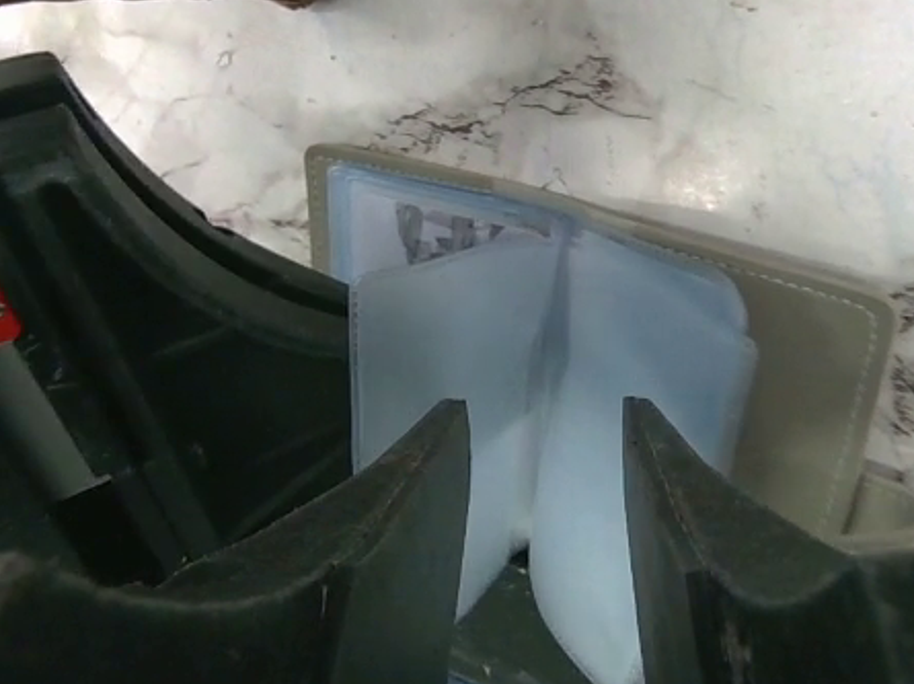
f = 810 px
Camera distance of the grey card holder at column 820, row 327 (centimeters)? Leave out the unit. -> 17.1
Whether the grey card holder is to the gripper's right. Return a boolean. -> true
